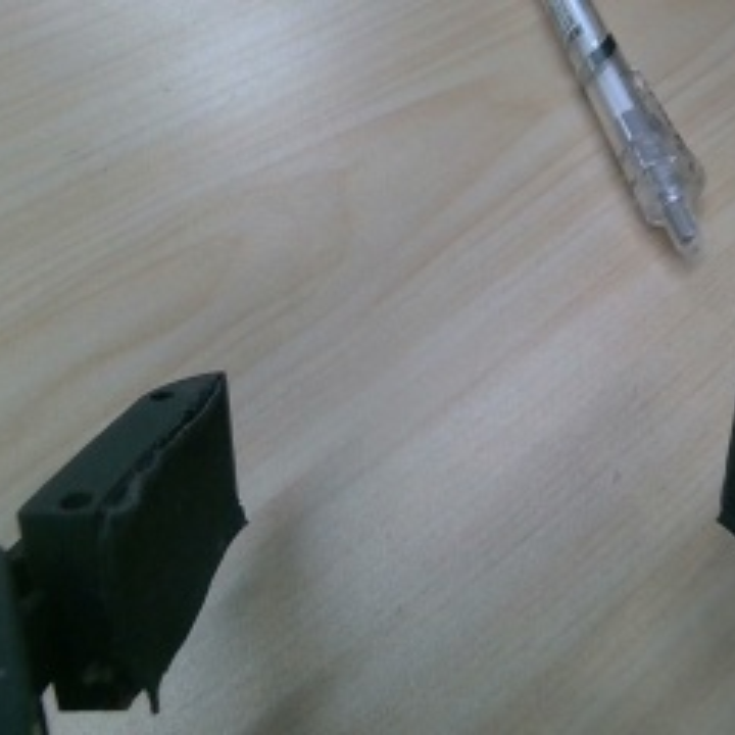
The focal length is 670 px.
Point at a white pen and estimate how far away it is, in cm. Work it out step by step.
Pixel: (653, 157)
Edges: (608, 134), (661, 109)
Apparent size = √((661 - 608)² + (134 - 109)²) = 59 px
Actual size ≈ 1.3 cm
Depth = focal length × actual size / apparent size = 670 × 1.3 / 59 = 14.8 cm
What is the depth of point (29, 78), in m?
0.179
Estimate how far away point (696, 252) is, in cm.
14.8
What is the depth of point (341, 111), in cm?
17.1
